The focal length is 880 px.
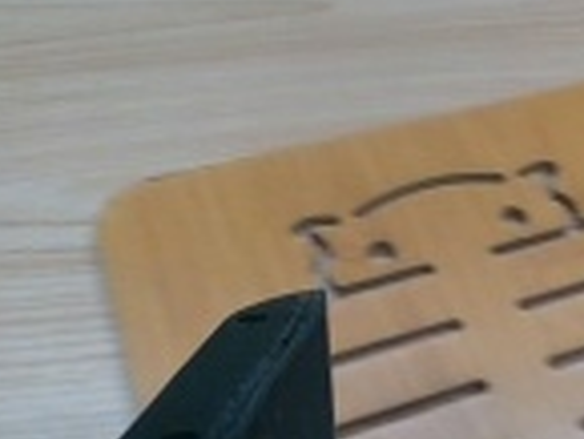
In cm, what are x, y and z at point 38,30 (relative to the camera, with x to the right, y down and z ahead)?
(-6.0, -4.6, 24.4)

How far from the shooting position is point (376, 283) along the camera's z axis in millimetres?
188

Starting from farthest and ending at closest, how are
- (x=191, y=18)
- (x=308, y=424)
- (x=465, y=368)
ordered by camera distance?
(x=191, y=18)
(x=465, y=368)
(x=308, y=424)

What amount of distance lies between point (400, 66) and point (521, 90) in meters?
0.03

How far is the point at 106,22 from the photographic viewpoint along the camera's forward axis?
24.5cm

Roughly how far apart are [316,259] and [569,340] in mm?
57

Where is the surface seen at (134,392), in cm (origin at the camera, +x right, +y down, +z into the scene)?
(-2.9, 3.3, 17.6)

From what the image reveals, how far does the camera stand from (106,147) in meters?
0.22

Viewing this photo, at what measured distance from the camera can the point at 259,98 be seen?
0.23m

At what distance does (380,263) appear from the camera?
0.628ft

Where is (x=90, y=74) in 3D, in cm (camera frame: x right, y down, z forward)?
(-4.6, -3.4, 23.3)

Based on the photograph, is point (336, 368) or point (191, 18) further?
point (191, 18)

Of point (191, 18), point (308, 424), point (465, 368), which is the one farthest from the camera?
point (191, 18)

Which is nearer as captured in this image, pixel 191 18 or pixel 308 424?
pixel 308 424

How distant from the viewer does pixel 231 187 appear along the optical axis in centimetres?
20.8

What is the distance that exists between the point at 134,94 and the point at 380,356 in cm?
9.3

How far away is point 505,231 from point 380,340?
4.0 cm

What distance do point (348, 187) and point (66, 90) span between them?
0.07 meters

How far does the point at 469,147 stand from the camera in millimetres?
211

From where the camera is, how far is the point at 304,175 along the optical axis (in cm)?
20.9

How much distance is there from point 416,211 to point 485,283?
25 millimetres

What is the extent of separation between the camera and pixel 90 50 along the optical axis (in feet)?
0.78
